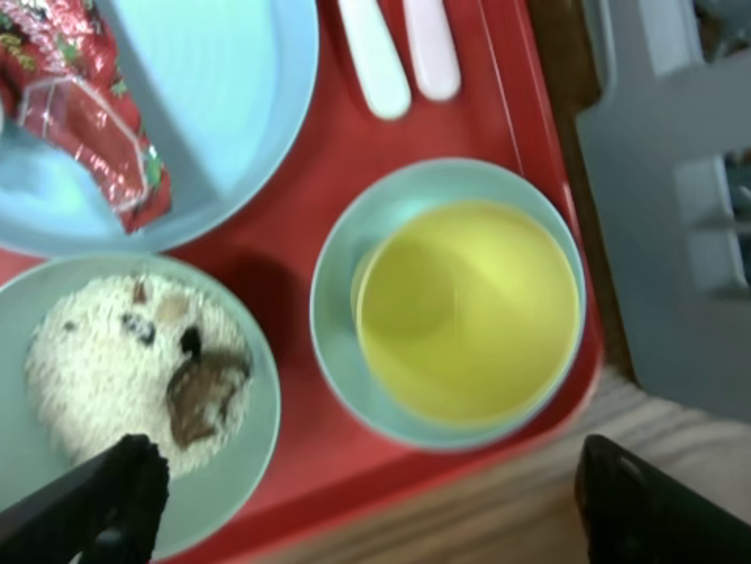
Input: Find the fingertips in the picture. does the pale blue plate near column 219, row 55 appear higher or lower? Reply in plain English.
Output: In the picture, the pale blue plate near column 219, row 55 appears higher than the fingertips.
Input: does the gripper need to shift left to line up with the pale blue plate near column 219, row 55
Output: yes
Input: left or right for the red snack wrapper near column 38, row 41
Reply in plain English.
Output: Looks like left.
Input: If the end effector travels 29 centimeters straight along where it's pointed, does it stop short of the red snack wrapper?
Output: no
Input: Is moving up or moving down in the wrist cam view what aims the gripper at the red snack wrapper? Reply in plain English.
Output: Needs to go up.
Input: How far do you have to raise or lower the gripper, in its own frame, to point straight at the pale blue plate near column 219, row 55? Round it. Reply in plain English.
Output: Moving 6 centimeters up aligns it.
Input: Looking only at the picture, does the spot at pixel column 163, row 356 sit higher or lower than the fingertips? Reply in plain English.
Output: In the picture, the spot at pixel column 163, row 356 appears higher than the fingertips.
